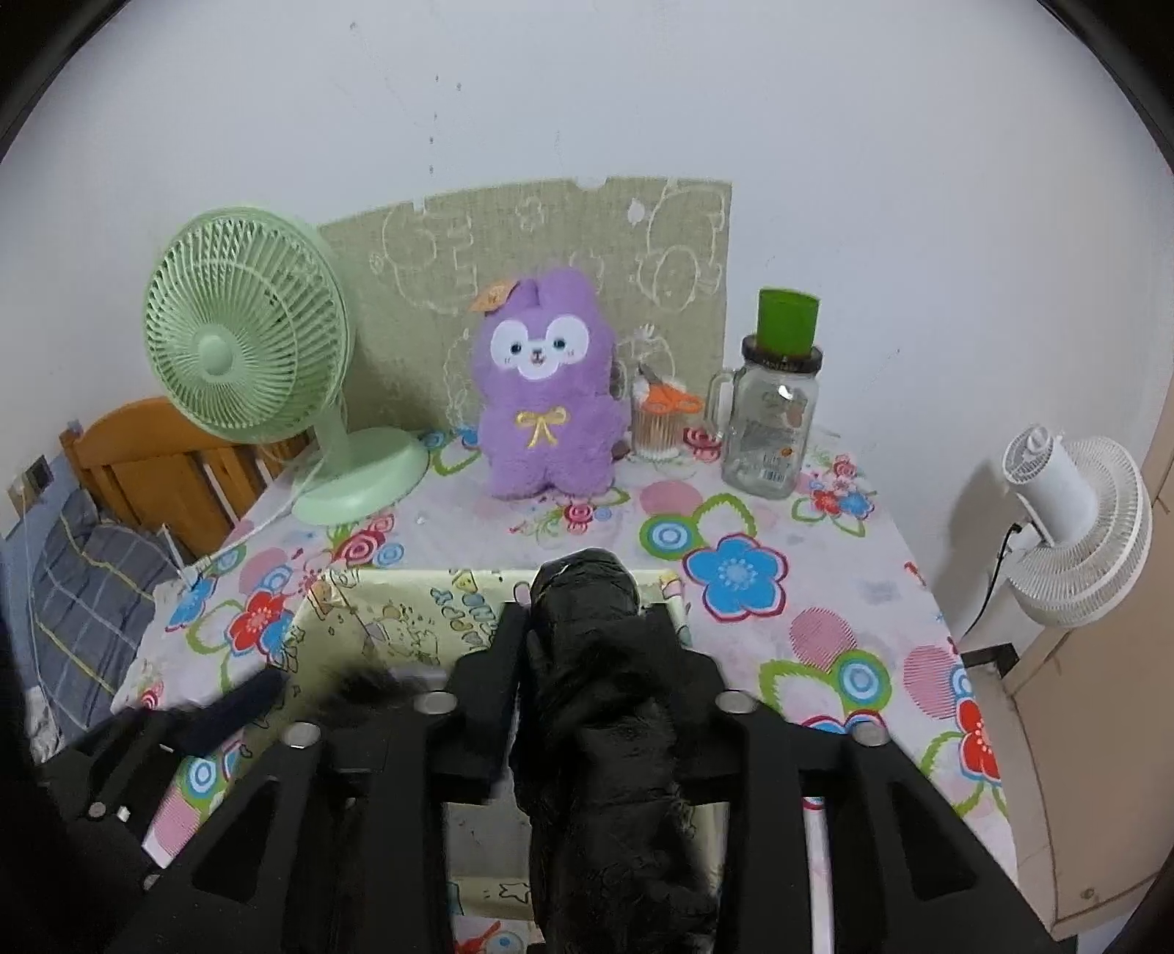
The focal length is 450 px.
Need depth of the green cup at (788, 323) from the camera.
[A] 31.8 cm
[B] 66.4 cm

[A] 31.8 cm

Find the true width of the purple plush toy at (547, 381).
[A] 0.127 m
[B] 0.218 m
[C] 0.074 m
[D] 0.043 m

[A] 0.127 m

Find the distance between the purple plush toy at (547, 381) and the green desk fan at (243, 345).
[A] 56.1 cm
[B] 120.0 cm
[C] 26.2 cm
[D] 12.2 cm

[C] 26.2 cm

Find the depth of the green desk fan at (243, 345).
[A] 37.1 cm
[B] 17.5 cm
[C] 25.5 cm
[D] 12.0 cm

[C] 25.5 cm

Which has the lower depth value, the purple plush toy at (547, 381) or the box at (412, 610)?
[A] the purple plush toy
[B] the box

[B] the box

